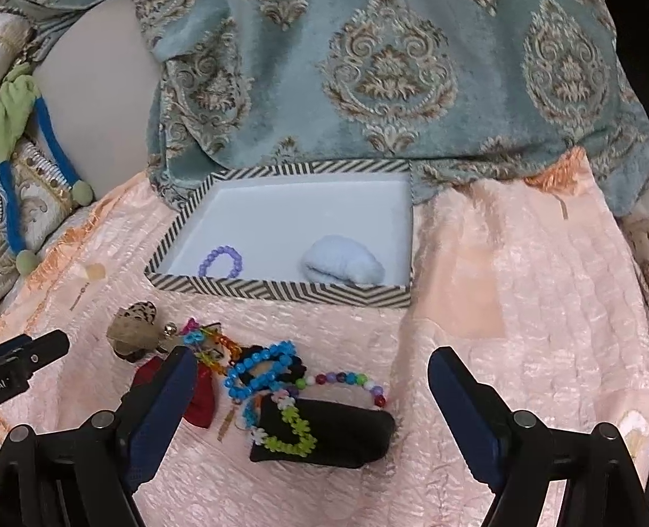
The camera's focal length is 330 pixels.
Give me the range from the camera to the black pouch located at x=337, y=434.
20.1 cm
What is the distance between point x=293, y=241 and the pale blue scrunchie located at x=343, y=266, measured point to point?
11.3 cm
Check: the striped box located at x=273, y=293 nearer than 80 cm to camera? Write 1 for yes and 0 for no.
1
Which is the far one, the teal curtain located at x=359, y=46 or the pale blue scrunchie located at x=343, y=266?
The teal curtain
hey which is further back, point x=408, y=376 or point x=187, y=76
Point x=187, y=76
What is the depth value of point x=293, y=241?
41.7 cm
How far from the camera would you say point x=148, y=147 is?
53.9 cm
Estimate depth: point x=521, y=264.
32.5 cm
